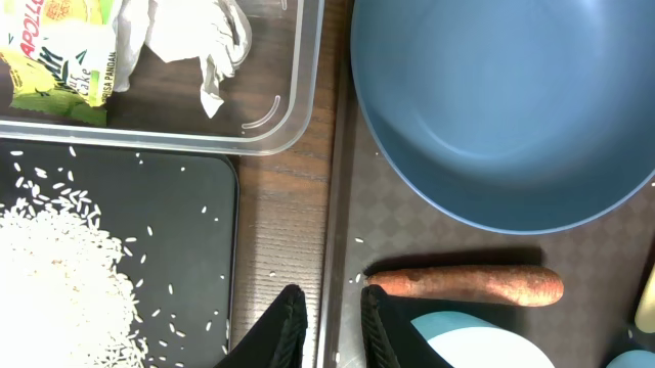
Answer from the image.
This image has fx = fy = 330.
Query: Suppose the photo fades out column by column, beginning on the left. Is the carrot gone before the middle of the picture?
Result: no
Query: Is the right half of the image free of the carrot?
Result: no
